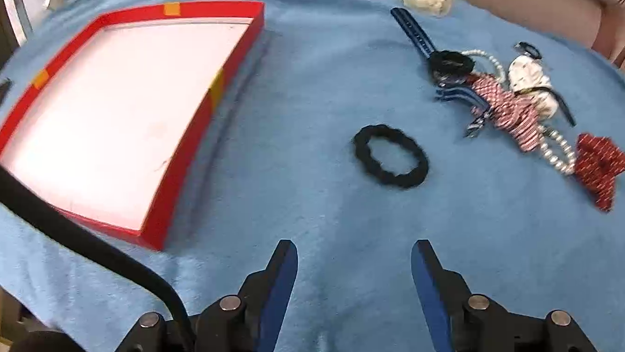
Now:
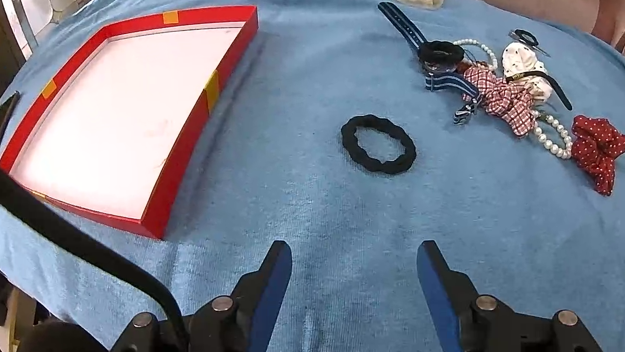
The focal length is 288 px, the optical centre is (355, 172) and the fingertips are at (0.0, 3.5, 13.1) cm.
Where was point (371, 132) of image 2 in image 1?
[384, 143]
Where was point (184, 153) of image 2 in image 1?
[186, 158]
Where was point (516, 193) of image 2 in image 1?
[523, 209]
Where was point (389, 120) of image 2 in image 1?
[401, 131]
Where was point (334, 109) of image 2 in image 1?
[343, 117]
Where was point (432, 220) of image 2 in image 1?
[443, 236]
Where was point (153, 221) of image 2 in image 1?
[152, 231]
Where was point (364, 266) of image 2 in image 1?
[377, 285]
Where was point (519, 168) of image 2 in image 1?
[525, 184]
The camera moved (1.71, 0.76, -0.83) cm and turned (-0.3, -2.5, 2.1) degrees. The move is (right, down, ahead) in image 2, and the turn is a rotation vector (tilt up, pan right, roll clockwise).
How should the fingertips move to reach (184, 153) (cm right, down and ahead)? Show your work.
Same point in image 1: (186, 158)
Lens distortion: too large to triangulate
Estimated depth ≈ 17.8 cm
Right of the camera ≈ -12.2 cm
Down from the camera ≈ -1.4 cm
From the fingertips = (right, down, depth) − fingertips = (-12.2, -1.4, 17.8) − (0.0, 3.5, 13.1) = (-12.2, -4.9, 4.7) cm
Between the fingers? no
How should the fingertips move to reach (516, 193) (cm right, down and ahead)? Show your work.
Same point in image 1: (523, 209)
Lens distortion: too large to triangulate
Estimated depth ≈ 21.6 cm
Right of the camera ≈ 13.7 cm
Down from the camera ≈ 1.8 cm
From the fingertips = (right, down, depth) − fingertips = (13.7, 1.8, 21.6) − (0.0, 3.5, 13.1) = (13.7, -1.7, 8.5) cm
Between the fingers? no
